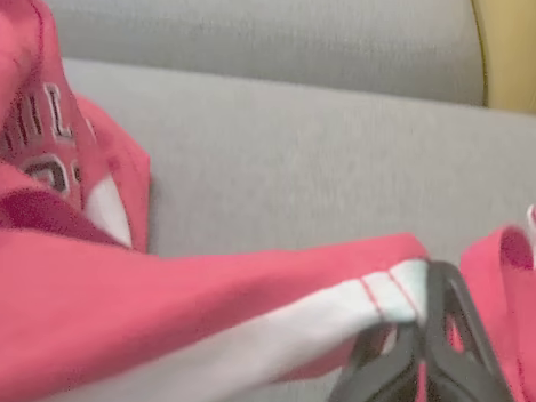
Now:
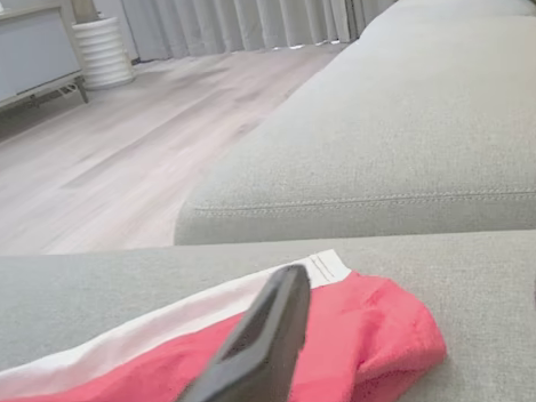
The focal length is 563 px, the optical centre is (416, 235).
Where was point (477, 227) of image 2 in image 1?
[295, 77]
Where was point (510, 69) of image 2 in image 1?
out of view
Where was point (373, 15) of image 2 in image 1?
out of view
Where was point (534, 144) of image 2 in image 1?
out of view
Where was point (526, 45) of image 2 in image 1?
out of view
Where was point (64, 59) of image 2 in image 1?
out of view
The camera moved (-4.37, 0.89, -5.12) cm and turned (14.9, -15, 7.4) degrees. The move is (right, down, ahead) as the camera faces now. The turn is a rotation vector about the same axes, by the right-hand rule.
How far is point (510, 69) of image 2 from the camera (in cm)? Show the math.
In image 1: out of view, so can't triangulate
Estimated depth ≈ 94.5 cm
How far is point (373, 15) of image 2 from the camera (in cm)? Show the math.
In image 1: out of view, so can't triangulate
Estimated depth ≈ 367.4 cm
